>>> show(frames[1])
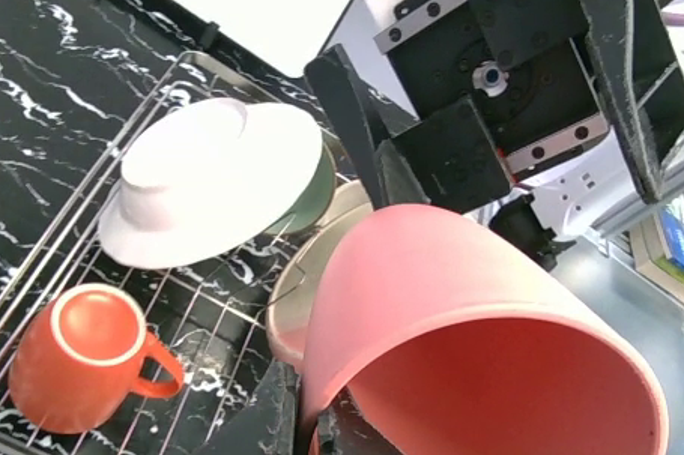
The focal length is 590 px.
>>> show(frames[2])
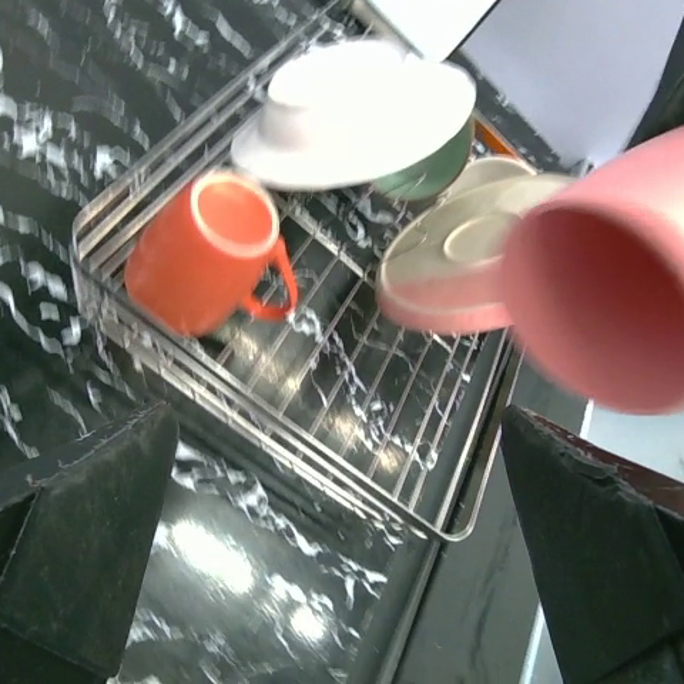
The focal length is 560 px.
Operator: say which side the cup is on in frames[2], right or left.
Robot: left
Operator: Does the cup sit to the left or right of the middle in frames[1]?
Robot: right
